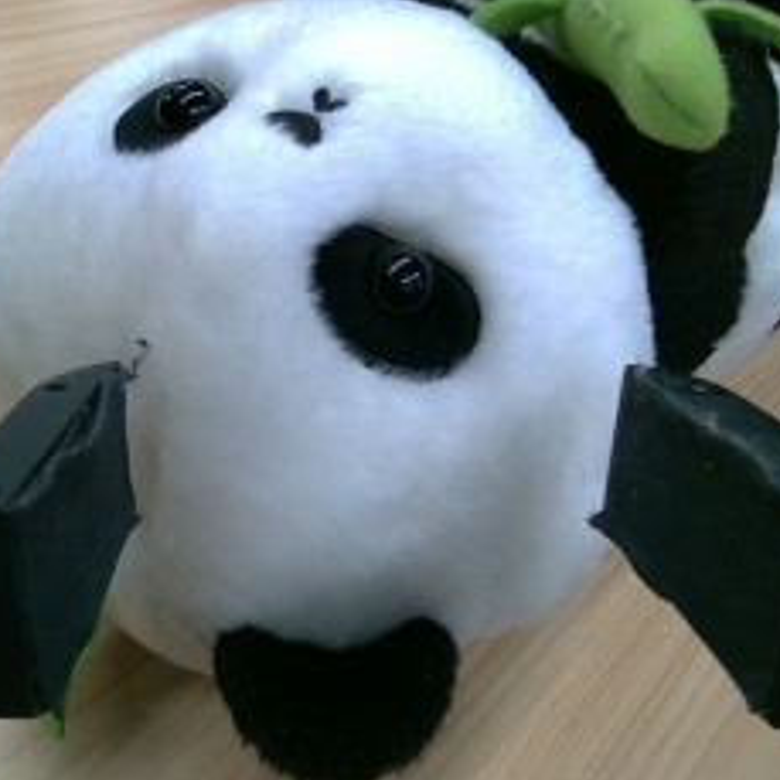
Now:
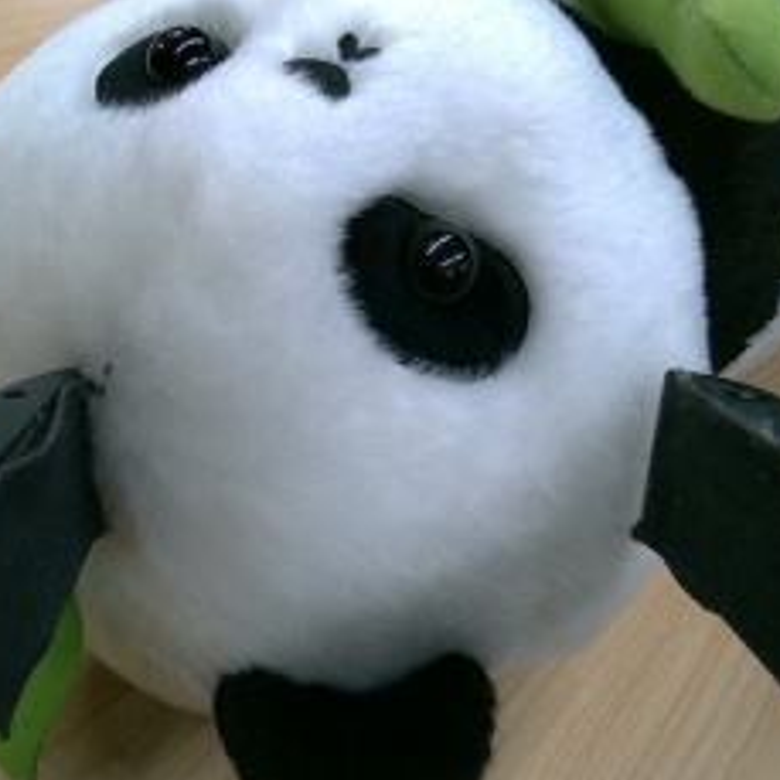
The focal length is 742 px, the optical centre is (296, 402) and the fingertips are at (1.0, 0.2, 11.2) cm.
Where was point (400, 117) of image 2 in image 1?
[363, 159]
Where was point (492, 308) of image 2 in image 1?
[446, 318]
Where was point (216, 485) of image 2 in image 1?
[209, 469]
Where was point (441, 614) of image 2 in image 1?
[405, 581]
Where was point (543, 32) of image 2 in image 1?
[492, 81]
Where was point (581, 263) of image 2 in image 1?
[523, 279]
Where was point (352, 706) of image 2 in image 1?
[330, 659]
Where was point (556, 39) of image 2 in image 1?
[504, 86]
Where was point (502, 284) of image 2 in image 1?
[457, 297]
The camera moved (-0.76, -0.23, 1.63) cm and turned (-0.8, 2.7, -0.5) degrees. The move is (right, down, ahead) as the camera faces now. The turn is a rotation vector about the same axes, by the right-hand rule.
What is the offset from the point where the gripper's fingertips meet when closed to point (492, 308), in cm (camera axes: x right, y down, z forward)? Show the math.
Match in image 1: (446, 318)
Lens distortion: small
Corrected for the turn = (446, 318) rotated by (0.8, -2.7, 0.5) degrees = (411, 309)
Parallax in x = 411 - 492 = -81 px
Pixels from centre = 411 - 296 = 115 px
Depth = (focal length * move right - pixels from centre * move ahead) / parallax = (742 * (-0.76) - 115 * 1.63) / (-81) = (-563.92 - 187.45) / (-81) = -751.37 / (-81) = 9.3 cm
Right of the camera = (x - centre x) * depth / focal length = (492 - 296) * 9.3 / 742 = 2.5 cm
Down from the camera = (y - centre y) * depth / focal length = (308 - 402) * 9.3 / 742 = -1.2 cm
From the fingertips = (right, down, depth) - fingertips = (2.5, -1.2, 9.3) - (1.0, 0.2, 11.2) = (1.5, -1.4, -1.9) cm
Would the fingertips close on that exact spot? no
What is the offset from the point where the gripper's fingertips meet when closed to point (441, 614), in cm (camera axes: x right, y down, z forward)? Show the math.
Match in image 1: (405, 581)
Lens distortion: small
Corrected for the turn = (405, 581) rotated by (0.8, -2.7, 0.5) degrees = (368, 570)
Parallax in x = 368 - 441 = -73 px
Pixels from centre = 368 - 296 = 72 px
Depth = (focal length * move right - pixels from centre * move ahead) / parallax = (742 * (-0.76) - 72 * 1.63) / (-73) = (-563.92 - 117.36) / (-73) = -681.28 / (-73) = 9.3 cm
Right of the camera = (x - centre x) * depth / focal length = (441 - 296) * 9.3 / 742 = 1.8 cm
Down from the camera = (y - centre y) * depth / focal length = (614 - 402) * 9.3 / 742 = 2.7 cm
From the fingertips = (right, down, depth) - fingertips = (1.8, 2.7, 9.3) - (1.0, 0.2, 11.2) = (0.8, 2.5, -1.9) cm
Would the fingertips close on that exact spot? no
